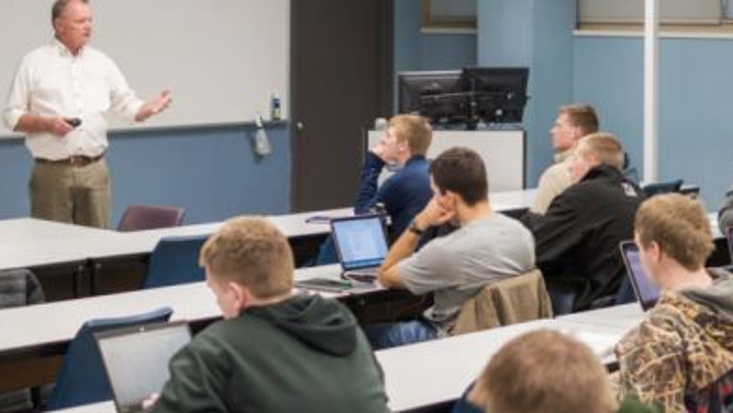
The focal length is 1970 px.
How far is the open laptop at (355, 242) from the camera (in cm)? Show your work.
Edges: (359, 215), (359, 276)
Real size ≈ 23.3 cm
Size in the image = 276 − 215 = 61 px
Depth = focal length × real size ÷ size in the image = 1970 × 23.3 ÷ 61 = 752.5 cm
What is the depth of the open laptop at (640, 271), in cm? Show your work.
Edges: (622, 243), (651, 306)
Real size ≈ 22.3 cm
Size in the image = √((651 − 622)² + (306 − 243)²) = 69 px
Depth = focal length × real size ÷ size in the image = 1970 × 22.3 ÷ 69 = 636.7 cm
